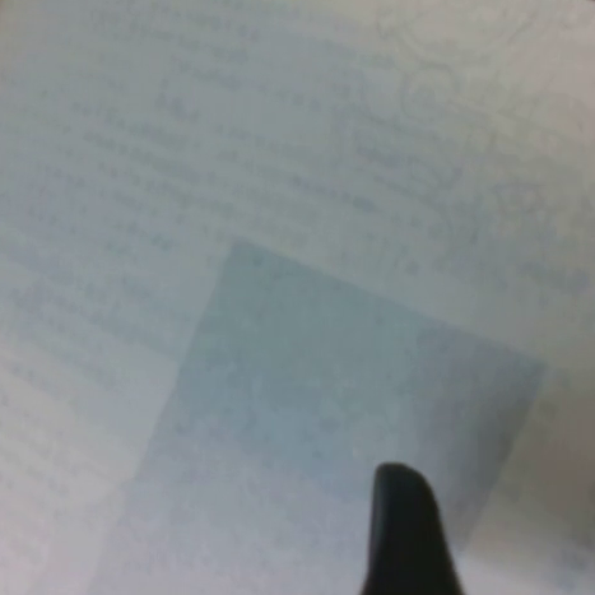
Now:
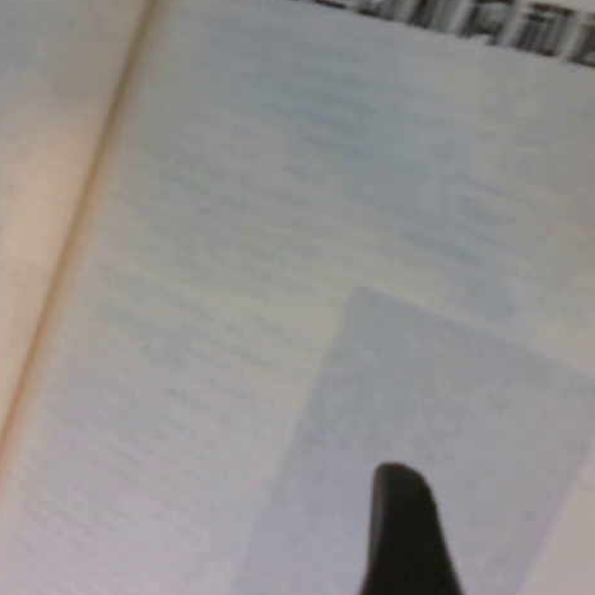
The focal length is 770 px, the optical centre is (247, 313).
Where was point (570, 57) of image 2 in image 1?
out of view
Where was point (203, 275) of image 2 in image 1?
[61, 227]
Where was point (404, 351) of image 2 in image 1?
[290, 315]
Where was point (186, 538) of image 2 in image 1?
[22, 551]
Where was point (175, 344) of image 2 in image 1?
[23, 311]
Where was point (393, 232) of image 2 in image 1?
[282, 173]
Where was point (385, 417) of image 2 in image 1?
[265, 396]
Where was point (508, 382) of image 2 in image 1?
[412, 352]
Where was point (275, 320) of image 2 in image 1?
[142, 280]
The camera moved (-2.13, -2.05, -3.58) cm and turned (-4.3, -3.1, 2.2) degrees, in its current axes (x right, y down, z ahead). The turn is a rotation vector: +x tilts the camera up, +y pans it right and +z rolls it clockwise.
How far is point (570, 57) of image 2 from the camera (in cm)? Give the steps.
Match in image 1: out of view, so can't triangulate
Depth by eye: about 17.3 cm
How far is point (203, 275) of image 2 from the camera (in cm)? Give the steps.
Match in image 1: (61, 227)
Lens distortion: small
With the camera's turn undone = (61, 227) rotated by (4.3, 3.1, -2.2) degrees = (99, 176)
Shift in x = 99 - 203 = -104 px
Pixels from centre = 99 - 247 = -148 px
Depth = (focal length * move right - pixels from centre * move ahead) / shift = (770 * (-2.13) - (-148) * (-3.58)) / (-104) = (-1640.1 - 529.84) / (-104) = -2169.94 / (-104) = 20.9 cm
